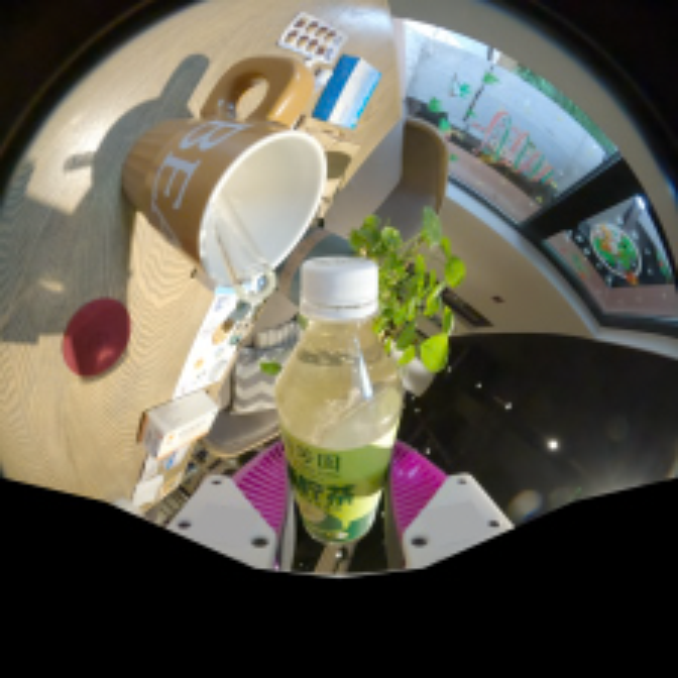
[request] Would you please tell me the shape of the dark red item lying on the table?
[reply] It looks flat and round, like a disc.
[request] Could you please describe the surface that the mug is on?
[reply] It is a light-coloured tabletop with a wood grain pattern.
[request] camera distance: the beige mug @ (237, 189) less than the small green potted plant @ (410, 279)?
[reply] yes
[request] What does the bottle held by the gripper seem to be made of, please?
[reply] Clear plastic
